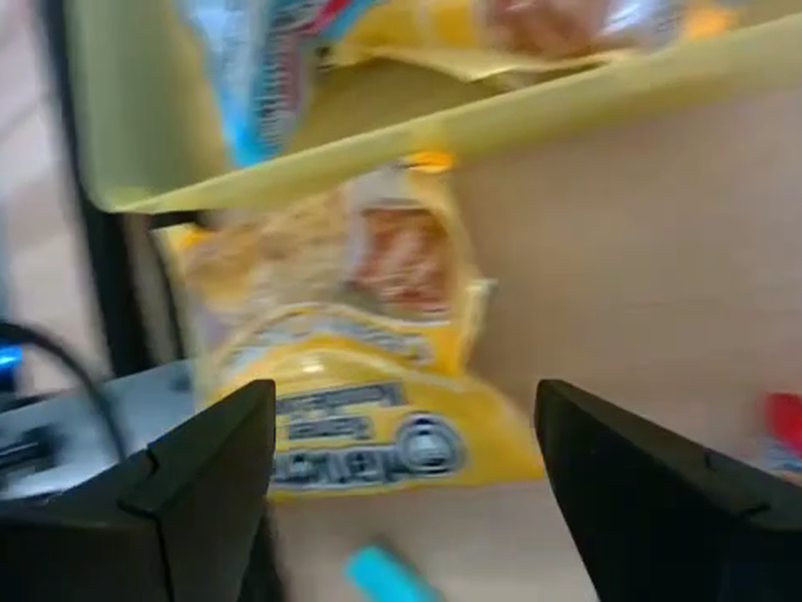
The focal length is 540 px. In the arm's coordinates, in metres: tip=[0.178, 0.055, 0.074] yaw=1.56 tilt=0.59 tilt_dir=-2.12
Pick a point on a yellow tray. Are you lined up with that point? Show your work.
Yellow tray: at (391, 109)
Going straight down, the gripper lands at: (523, 345)
Gap right in the picture ~ -0.049 m
Gap up in the picture ~ 0.088 m
Picture right, in the arm's axes = (cos(yaw), sin(yaw)) = (cos(1.56), sin(1.56)) = (0.011, 1.000)
Picture up, in the arm's axes = (-sin(yaw), cos(yaw)) = (-1.000, 0.011)
Move = gap right * picture right + gap up * picture up = -0.049 * (0.011, 1.000) + 0.088 * (-1.000, 0.011) = (-0.089, -0.048) m
New position = tip + move = (0.178, 0.055) + (-0.089, -0.048) = (0.089, 0.007) m
Distance to move = sqrt((-0.089)**2 + (-0.048)**2) = 0.101 m
Lined up (within 0.02 m)? 0.101 >= 0.02, so no
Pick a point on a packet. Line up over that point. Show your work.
Packet: at (335, 286)
Going straight down, the gripper lands at: (523, 345)
Gap right in the picture ~ -0.045 m
Gap up in the picture ~ 0.022 m
Picture right, in the arm's axes = (cos(yaw), sin(yaw)) = (cos(1.56), sin(1.56)) = (0.011, 1.000)
Picture up, in the arm's axes = (-sin(yaw), cos(yaw)) = (-1.000, 0.011)
Move = gap right * picture right + gap up * picture up = -0.045 * (0.011, 1.000) + 0.022 * (-1.000, 0.011) = (-0.022, -0.045) m
New position = tip + move = (0.178, 0.055) + (-0.022, -0.045) = (0.156, 0.010) m
Distance to move = sqrt((-0.022)**2 + (-0.045)**2) = 0.050 m
Lined up to begin with (within 0.02 m)? 0.050 >= 0.02, so no
